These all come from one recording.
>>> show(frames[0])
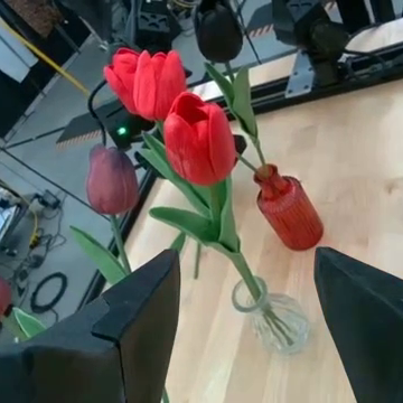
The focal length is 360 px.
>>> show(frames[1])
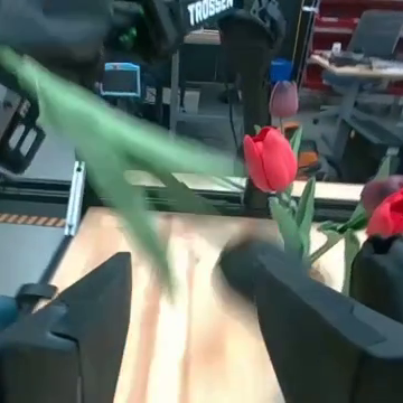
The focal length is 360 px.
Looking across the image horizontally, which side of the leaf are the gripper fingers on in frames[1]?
left

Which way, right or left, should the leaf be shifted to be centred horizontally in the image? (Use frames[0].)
right

